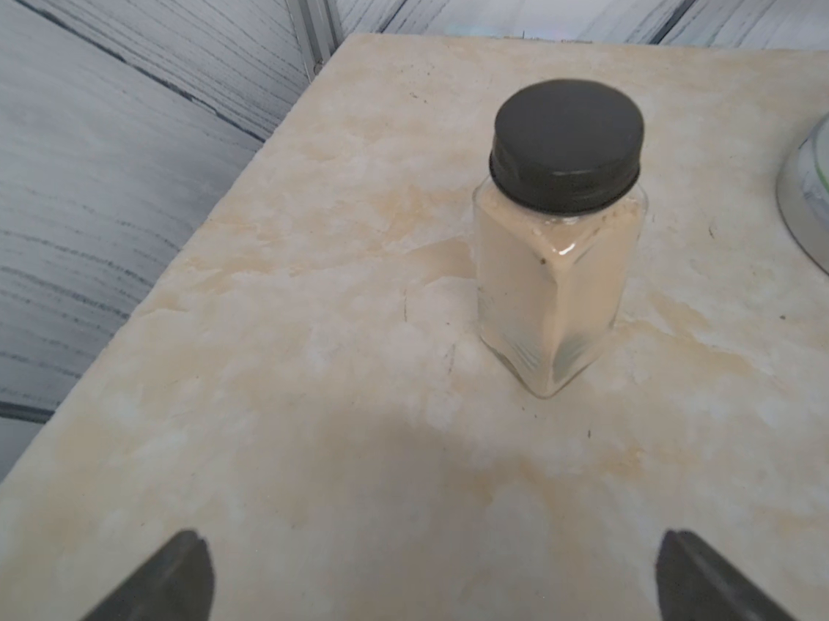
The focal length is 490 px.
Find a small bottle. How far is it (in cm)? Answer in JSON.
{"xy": [561, 199], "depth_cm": 13.2}
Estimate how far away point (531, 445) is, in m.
0.189
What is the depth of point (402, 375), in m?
0.212
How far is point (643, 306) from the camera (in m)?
0.222
